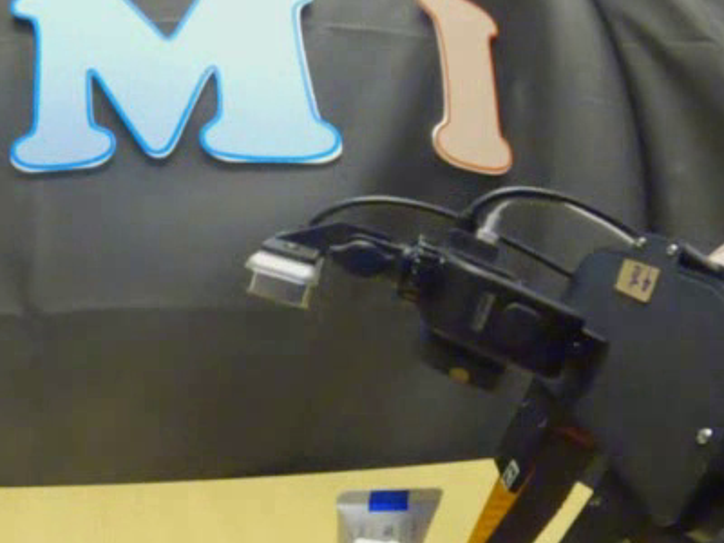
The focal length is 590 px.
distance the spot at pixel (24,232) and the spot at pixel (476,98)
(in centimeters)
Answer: approximately 73.4 centimeters
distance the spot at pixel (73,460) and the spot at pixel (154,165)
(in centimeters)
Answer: approximately 43.9 centimeters
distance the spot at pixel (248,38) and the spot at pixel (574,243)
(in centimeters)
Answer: approximately 61.2 centimeters
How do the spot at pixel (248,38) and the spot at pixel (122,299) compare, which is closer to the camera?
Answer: the spot at pixel (122,299)
